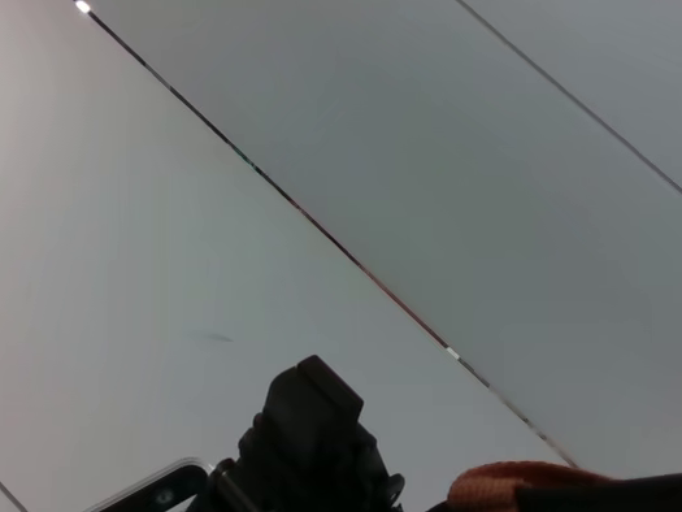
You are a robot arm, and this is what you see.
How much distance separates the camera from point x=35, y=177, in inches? Roughly 32.7 in
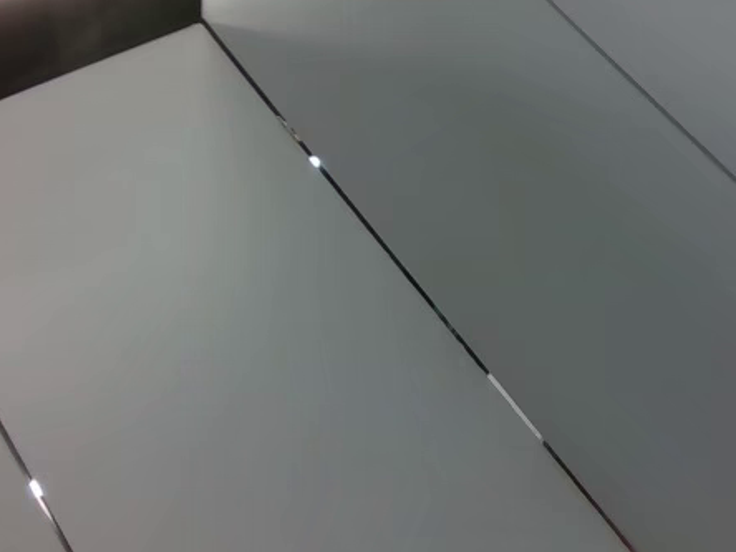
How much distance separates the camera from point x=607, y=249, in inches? Roughly 29.0 in
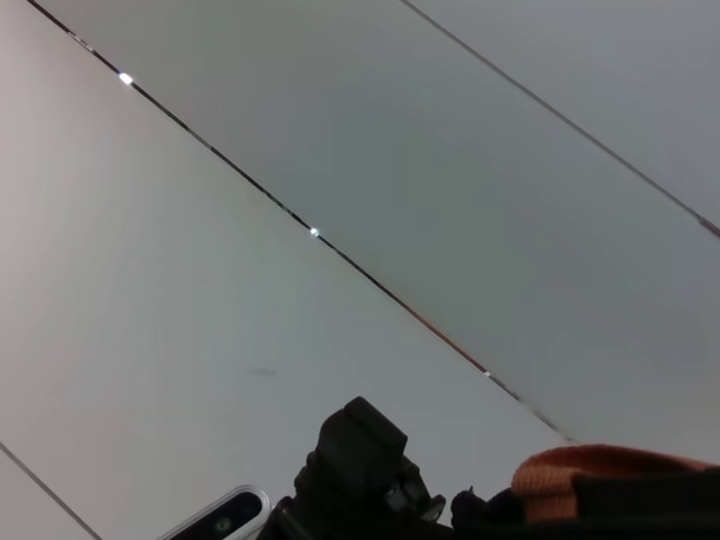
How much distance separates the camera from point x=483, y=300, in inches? Roughly 28.5 in
